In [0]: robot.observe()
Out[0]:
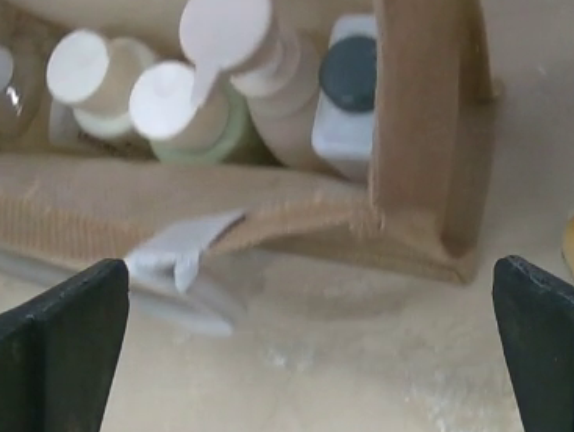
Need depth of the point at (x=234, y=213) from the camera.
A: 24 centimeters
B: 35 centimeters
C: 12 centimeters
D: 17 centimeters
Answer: A: 24 centimeters
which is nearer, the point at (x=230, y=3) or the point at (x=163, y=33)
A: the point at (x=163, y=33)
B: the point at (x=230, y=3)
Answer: B: the point at (x=230, y=3)
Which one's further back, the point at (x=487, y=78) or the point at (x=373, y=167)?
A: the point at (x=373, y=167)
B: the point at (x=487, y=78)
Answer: B: the point at (x=487, y=78)
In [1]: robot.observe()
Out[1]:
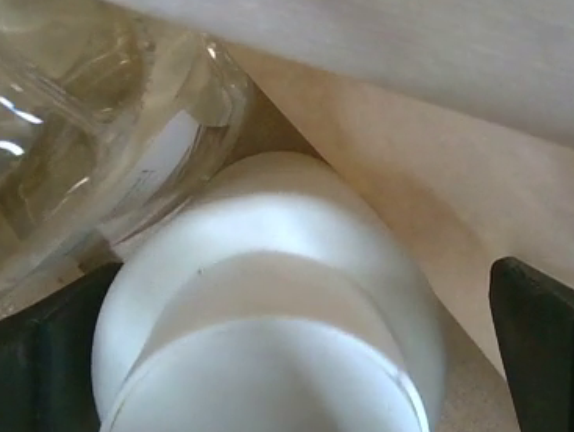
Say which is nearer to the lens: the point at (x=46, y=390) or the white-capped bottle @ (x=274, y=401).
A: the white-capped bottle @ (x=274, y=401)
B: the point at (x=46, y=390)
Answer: A: the white-capped bottle @ (x=274, y=401)
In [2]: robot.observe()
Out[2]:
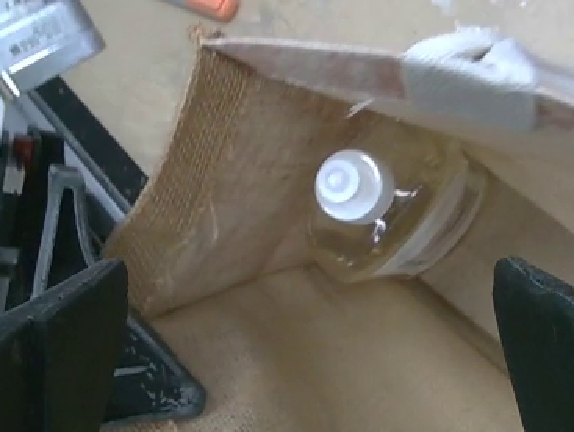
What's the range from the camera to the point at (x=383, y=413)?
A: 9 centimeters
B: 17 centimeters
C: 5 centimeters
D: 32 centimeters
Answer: D: 32 centimeters
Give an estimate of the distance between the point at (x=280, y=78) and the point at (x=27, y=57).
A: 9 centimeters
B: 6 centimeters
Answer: A: 9 centimeters
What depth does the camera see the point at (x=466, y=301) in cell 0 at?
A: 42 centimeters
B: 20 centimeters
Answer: A: 42 centimeters
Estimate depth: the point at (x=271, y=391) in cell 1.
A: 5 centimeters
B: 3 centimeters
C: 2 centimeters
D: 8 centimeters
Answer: D: 8 centimeters
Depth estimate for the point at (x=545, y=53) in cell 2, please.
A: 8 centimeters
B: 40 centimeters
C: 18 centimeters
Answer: B: 40 centimeters
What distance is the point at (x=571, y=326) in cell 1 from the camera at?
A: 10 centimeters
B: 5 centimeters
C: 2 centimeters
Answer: A: 10 centimeters
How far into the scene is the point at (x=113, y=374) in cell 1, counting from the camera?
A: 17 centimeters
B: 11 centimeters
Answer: B: 11 centimeters
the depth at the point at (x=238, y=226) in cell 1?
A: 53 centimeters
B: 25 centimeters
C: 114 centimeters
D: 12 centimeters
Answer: D: 12 centimeters
